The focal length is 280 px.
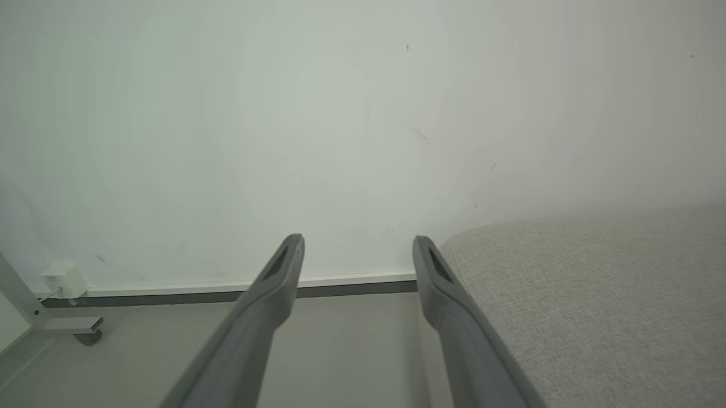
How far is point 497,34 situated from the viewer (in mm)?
480

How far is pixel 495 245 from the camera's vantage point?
1.179ft

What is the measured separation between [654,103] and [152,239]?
1.180 meters

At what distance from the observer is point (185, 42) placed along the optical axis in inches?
19.86

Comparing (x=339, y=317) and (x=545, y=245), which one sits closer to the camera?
(x=545, y=245)

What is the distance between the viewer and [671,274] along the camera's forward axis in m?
0.246

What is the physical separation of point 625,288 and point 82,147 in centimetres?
98.5

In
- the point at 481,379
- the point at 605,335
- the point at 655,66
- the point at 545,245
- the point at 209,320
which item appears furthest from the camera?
the point at 209,320

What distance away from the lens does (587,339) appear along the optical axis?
0.727 feet

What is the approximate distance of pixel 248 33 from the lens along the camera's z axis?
0.496 meters

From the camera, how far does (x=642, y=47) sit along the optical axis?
46.7cm

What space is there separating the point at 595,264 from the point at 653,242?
8.0cm

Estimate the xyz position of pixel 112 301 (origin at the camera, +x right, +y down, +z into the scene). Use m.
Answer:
(-0.765, 0.236, 0.822)

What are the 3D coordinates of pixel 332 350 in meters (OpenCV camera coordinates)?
(-0.071, 0.292, 0.642)

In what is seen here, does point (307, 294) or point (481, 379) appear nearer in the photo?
point (481, 379)

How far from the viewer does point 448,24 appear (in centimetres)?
47.7

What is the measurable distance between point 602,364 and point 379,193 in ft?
1.618

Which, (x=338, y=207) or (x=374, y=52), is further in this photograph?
(x=338, y=207)

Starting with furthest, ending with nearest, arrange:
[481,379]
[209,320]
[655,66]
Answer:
[209,320] > [655,66] > [481,379]

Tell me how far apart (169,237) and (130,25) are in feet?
1.538

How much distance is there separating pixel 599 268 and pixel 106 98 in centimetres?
88.0

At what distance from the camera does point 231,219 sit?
68.4 centimetres

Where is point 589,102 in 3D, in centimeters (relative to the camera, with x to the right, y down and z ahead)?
(44.3, -23.8, 52.4)
